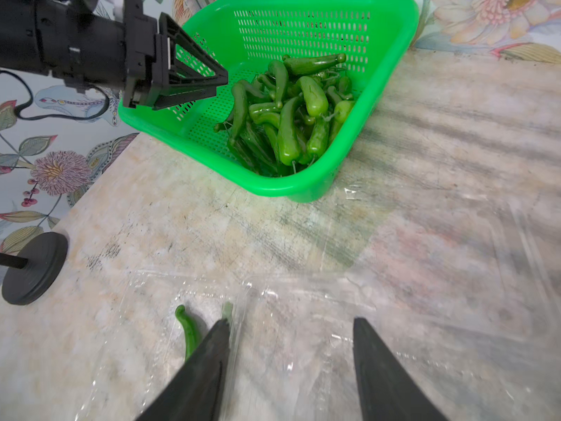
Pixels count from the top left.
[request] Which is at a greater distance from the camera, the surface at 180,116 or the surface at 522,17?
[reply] the surface at 180,116
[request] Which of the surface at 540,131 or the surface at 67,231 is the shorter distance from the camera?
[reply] the surface at 540,131
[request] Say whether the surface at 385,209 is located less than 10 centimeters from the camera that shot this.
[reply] no
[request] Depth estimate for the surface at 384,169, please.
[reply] 27.3 centimeters
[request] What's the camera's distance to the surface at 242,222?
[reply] 31.4 centimeters
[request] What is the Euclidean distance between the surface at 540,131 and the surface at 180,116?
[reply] 49.8 centimeters
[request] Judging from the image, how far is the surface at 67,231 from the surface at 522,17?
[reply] 71.3 centimeters
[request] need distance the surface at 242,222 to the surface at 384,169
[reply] 18.7 centimeters
